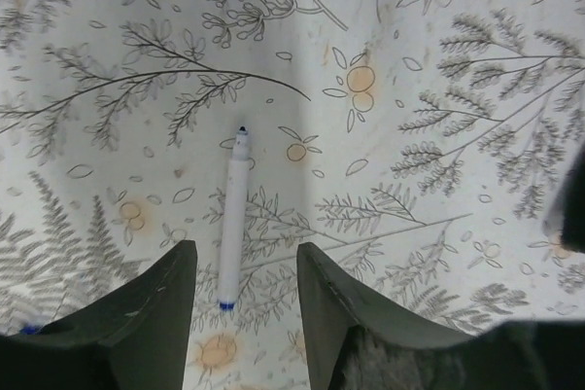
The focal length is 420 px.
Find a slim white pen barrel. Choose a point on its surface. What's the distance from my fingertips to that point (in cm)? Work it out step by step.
Where the fingertips would meet: pixel (246, 251), depth: about 14.9 cm
Slim white pen barrel: pixel (237, 164), depth: about 18.8 cm
Forward = object depth - fingertip depth = 18.8 - 14.9 = 3.9 cm
Right of the fingertips: about -0.4 cm
Down from the fingertips: about -3.4 cm
Distance = sqrt(forward^2 + right^2 + down^2) = sqrt(3.9^2 + (-0.4)^2 + (-3.4)^2) = 5.2 cm
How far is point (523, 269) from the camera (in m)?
0.22
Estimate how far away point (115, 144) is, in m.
0.18
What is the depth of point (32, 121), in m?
0.17
